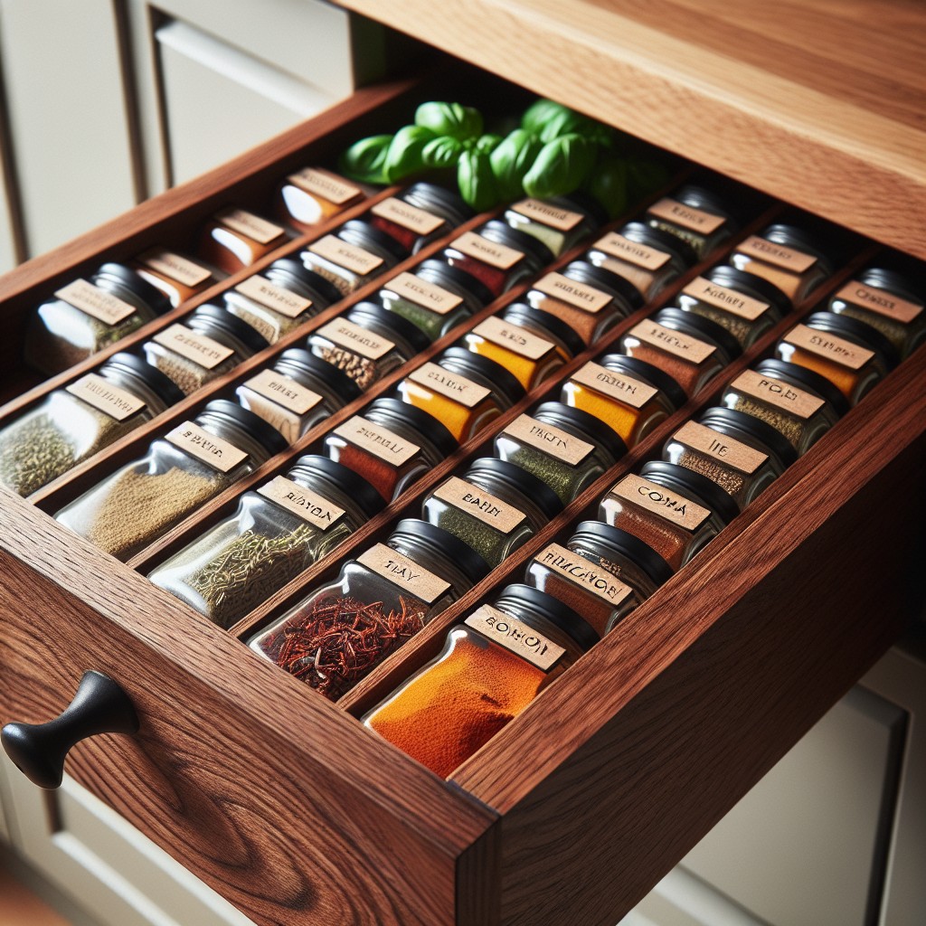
Input: If you measured the kraft paper label seen at (514, 637) with a tape, what would you get along its longest side, in cm? Roughly is fine.
Output: 4
Input: What's the range from the camera to the kraft paper label seen at (514, 637), in cm? Roughly is fine.
Output: 75
